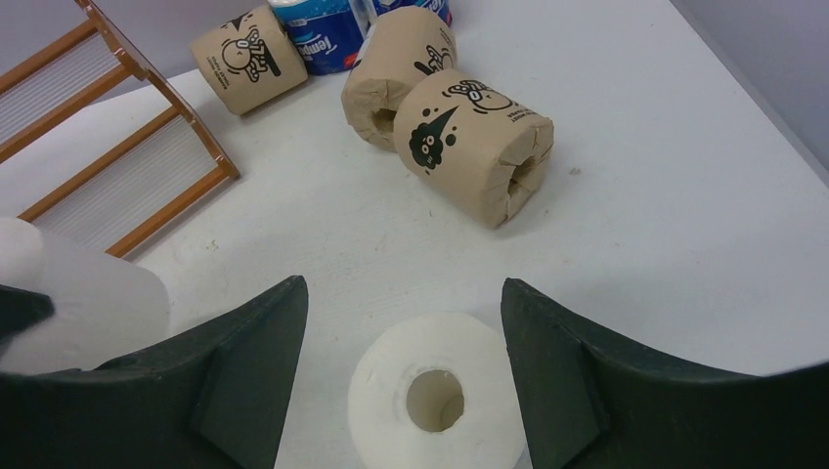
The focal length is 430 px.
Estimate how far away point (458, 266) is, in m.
0.40
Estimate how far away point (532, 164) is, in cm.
37.2
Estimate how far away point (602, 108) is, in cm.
44.0
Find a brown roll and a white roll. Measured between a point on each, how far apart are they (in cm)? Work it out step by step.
Brown roll: at (251, 65), depth ≈ 51.5 cm
White roll: at (108, 293), depth ≈ 27.7 cm
Difference in the image plane ≈ 24.5 cm
Depth difference = 51.5 − 27.7 = 23.8 cm
Straight-line distance = √(difference in the image plane² + depth difference²) = √(24.5² + 23.8²) = 34.2 cm
